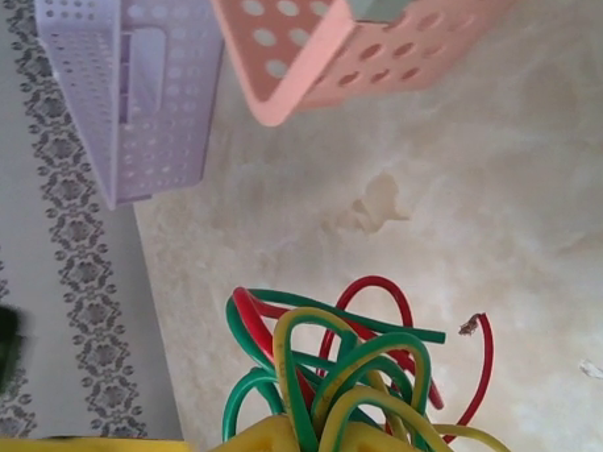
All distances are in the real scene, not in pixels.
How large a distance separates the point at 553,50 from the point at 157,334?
2.290 ft

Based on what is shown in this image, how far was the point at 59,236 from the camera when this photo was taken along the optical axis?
72.8 centimetres

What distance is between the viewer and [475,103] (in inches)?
8.20

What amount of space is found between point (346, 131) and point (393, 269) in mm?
79

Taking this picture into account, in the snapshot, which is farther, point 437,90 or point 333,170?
point 333,170

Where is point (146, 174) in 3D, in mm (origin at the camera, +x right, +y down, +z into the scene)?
(-128, -42, 435)

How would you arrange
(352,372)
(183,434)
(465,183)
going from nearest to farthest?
(352,372) < (465,183) < (183,434)

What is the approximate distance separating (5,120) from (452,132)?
69.1cm

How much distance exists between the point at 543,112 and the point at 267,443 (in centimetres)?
15.7

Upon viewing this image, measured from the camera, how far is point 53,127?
0.749m

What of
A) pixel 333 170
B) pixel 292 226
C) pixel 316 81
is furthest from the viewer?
pixel 292 226

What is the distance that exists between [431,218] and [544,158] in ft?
0.207

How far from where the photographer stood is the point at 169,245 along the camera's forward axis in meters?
0.604

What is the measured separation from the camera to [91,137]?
50.2 cm

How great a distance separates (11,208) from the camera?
705 millimetres

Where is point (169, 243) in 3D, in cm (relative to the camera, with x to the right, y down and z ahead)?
(-15.2, 2.0, 60.2)

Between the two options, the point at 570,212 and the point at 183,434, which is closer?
the point at 570,212

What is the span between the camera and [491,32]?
19.7 centimetres

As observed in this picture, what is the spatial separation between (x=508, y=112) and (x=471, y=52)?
0.030 meters

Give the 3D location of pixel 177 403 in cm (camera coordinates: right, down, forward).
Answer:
(-16.9, 24.1, 69.3)

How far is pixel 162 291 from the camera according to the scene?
2.184 feet

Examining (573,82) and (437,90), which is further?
(437,90)

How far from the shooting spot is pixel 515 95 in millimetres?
193
